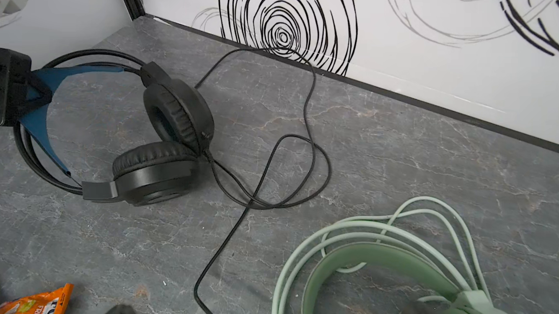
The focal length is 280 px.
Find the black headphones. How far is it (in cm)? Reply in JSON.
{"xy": [155, 171], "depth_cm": 31.2}
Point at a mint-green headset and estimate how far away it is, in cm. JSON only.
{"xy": [395, 250], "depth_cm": 27.1}
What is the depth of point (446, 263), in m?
0.264
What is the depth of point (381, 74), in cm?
51.2
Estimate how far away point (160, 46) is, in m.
0.623
